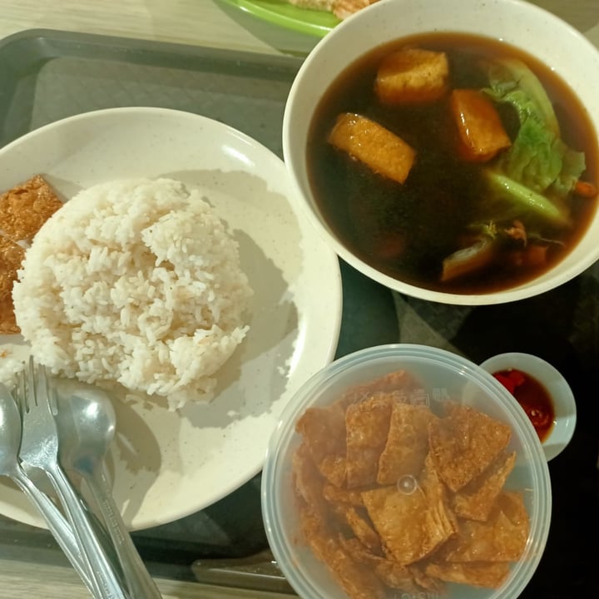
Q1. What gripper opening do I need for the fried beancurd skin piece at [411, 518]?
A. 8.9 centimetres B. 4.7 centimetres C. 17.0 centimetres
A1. B

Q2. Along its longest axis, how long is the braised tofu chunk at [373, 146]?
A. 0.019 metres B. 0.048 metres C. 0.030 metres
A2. B

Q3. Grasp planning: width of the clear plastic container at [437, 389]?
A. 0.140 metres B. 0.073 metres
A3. A

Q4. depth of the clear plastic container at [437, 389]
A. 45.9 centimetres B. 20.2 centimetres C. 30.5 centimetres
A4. A

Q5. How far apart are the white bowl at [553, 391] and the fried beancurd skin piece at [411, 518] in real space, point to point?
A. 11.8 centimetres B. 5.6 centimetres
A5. A

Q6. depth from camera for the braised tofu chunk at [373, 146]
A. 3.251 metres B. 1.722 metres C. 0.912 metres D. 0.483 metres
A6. D

